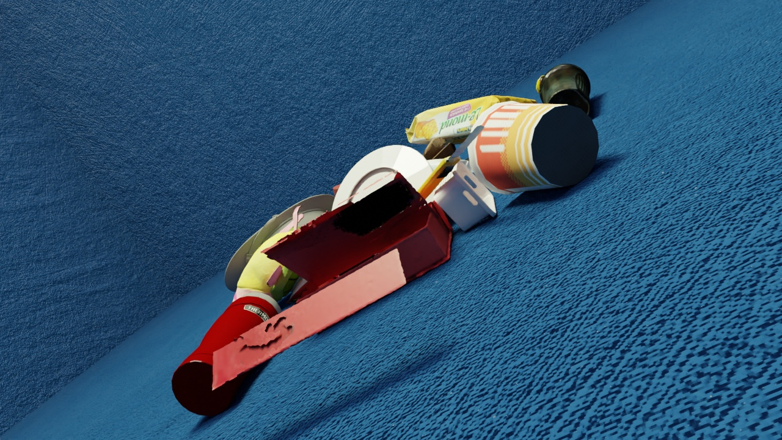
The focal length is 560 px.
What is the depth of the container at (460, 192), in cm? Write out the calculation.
Edges: (452, 169), (496, 215)
Physical size across the view ≈ 9.0 cm
Size in the image = sqrt((496 - 452)^2 + (215 - 169)^2) = 64 px
Depth = focal length * physical size / size in the image = 560 * 9.0 / 64 = 78.8 cm
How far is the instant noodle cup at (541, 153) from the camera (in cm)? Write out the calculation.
Edges: (468, 147), (598, 147)
Physical size across the view ≈ 16.3 cm
Size in the image = 598 - 468 = 130 px
Depth = focal length * physical size / size in the image = 560 * 16.3 / 130 = 70.2 cm
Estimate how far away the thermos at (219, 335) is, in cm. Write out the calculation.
Edges: (271, 302), (185, 408)
Physical size across the view ≈ 18.4 cm
Size in the image = sqrt((271 - 185)^2 + (408 - 302)^2) = 136 px
Depth = focal length * physical size / size in the image = 560 * 18.4 / 136 = 75.8 cm
